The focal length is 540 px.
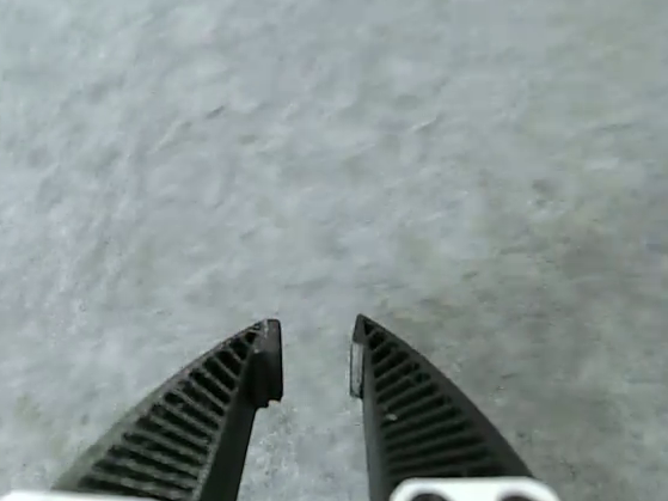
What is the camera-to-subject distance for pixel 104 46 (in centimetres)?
26.3

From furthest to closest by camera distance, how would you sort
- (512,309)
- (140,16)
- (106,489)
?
(140,16) → (512,309) → (106,489)

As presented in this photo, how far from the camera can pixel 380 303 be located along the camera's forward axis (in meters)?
0.22

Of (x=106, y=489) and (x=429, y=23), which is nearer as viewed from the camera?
(x=106, y=489)

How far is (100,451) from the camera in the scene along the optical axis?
8.4 cm

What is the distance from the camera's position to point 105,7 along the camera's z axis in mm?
270

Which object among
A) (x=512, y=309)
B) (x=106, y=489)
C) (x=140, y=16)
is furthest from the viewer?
(x=140, y=16)

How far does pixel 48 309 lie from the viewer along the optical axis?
0.22 m

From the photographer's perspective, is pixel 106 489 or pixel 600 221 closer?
pixel 106 489

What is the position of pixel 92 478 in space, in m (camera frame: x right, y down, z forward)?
(-0.036, 0.034, 0.079)

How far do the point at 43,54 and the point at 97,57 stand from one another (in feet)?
0.09

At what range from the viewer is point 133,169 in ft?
0.80

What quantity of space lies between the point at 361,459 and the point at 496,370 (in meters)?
0.06

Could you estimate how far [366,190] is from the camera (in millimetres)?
236

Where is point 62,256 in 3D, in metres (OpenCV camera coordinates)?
(-0.118, 0.003, 0.231)

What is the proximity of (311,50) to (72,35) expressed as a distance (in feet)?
0.40

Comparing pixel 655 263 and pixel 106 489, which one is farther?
pixel 655 263

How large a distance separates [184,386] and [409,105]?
0.18m

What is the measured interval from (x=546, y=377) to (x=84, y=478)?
0.18 meters

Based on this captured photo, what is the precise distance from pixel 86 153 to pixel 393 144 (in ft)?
0.46

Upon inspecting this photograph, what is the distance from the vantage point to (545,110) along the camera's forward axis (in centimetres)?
24.9

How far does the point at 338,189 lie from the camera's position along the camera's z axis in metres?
0.24

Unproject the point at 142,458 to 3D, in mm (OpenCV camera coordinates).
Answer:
(-30, 33, 85)
